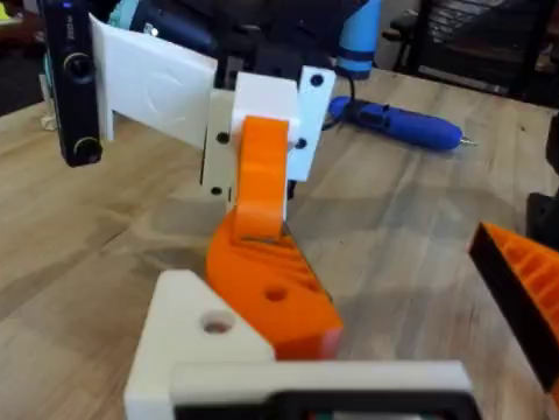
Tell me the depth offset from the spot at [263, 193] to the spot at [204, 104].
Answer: About 9.9 cm
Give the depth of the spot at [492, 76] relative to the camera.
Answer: About 165.6 cm
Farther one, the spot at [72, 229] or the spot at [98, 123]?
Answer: The spot at [72, 229]
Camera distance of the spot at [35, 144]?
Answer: About 55.4 cm
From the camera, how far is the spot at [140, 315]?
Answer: About 34.8 cm
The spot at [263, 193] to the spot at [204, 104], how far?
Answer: About 12.3 cm
